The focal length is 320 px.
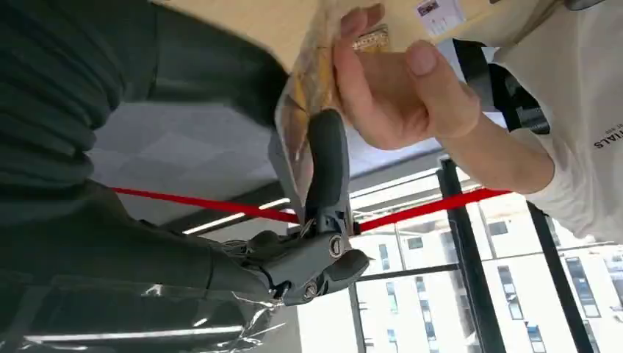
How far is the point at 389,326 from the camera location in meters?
3.465

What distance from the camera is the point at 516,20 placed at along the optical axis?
20.10 inches

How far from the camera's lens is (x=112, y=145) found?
2305mm

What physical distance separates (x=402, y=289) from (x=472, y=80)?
10.509 ft

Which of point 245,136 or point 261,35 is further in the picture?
point 245,136

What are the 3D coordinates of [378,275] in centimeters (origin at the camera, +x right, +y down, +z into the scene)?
(79.1, 114.5, 376.3)

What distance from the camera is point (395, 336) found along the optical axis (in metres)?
3.395

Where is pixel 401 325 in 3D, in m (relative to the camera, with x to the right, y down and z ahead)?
(0.961, 1.574, 3.394)

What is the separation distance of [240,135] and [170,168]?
827mm

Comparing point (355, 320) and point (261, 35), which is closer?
point (261, 35)

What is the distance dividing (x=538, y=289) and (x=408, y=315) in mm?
1258

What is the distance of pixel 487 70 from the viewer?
0.728m

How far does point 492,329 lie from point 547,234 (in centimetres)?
93.2

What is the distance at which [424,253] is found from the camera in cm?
352.2

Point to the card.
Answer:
(305, 110)

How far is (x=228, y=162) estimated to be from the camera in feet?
9.667

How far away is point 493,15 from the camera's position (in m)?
0.482
